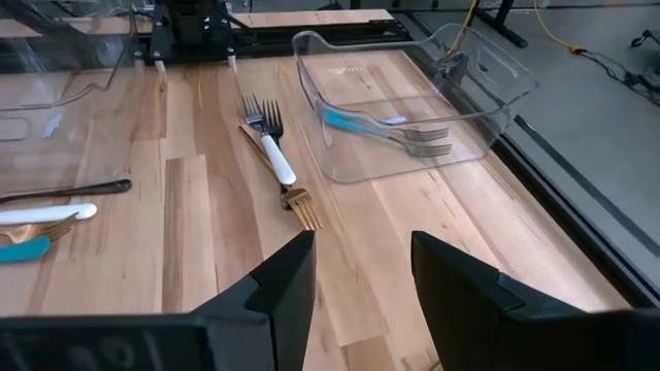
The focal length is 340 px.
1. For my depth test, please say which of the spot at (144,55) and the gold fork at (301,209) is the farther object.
The spot at (144,55) is further.
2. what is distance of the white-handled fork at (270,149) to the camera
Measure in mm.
Depth: 392 mm.
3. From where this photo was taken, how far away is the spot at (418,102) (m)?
It's roughly 0.509 m from the lens.
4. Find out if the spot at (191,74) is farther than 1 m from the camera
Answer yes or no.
No
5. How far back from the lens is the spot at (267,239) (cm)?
Maybe 32.6 cm.
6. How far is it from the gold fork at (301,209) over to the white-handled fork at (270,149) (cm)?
Best guess: 9.1 cm.
